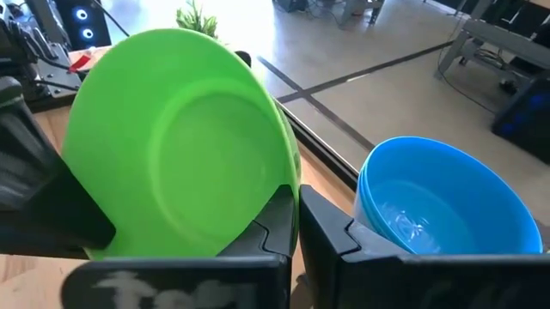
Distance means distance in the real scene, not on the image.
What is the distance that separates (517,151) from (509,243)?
244.5 cm

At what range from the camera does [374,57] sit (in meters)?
2.76

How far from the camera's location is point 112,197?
0.15 m

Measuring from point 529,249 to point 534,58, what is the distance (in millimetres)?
2623

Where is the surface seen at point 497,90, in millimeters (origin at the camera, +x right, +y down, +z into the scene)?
(2076, -581, 2580)

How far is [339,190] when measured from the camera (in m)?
0.46

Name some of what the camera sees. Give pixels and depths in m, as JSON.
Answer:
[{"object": "blue bowl", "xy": [438, 202], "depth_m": 0.245}]

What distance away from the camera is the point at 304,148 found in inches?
20.05

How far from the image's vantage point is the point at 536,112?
191.8 centimetres

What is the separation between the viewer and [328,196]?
44.1cm

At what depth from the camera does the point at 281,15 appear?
10.429 ft

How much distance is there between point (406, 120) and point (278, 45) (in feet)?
4.44

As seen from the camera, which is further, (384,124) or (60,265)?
(384,124)

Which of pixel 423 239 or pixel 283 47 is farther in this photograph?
pixel 283 47

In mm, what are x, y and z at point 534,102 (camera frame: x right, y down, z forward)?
(1794, -346, 1907)

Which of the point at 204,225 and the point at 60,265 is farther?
the point at 60,265

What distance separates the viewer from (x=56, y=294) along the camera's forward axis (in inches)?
11.64

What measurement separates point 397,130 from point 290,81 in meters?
0.88
